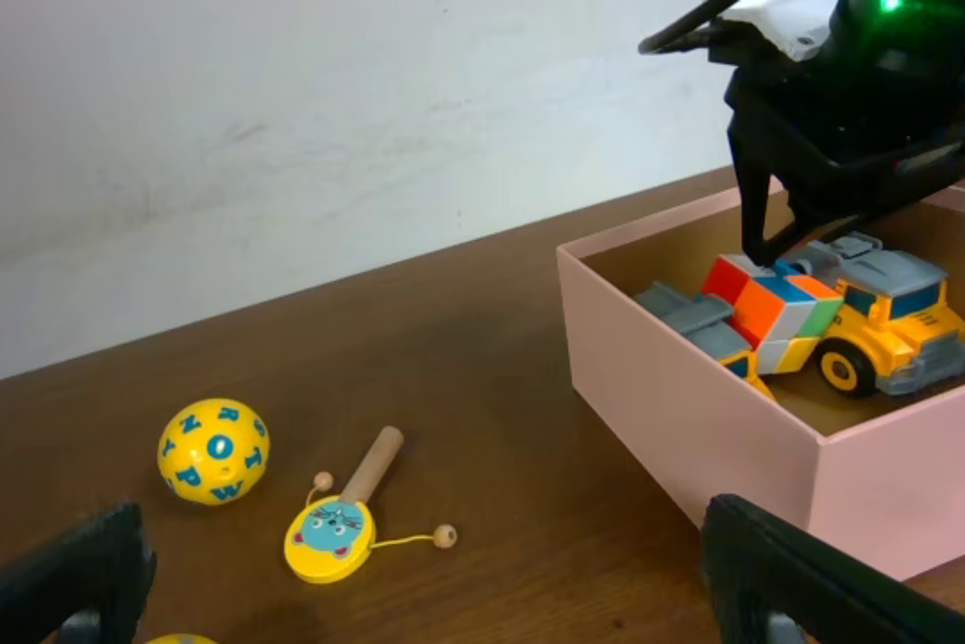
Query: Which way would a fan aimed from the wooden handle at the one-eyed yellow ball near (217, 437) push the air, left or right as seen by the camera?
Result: left
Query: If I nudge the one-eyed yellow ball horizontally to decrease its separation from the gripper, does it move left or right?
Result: right
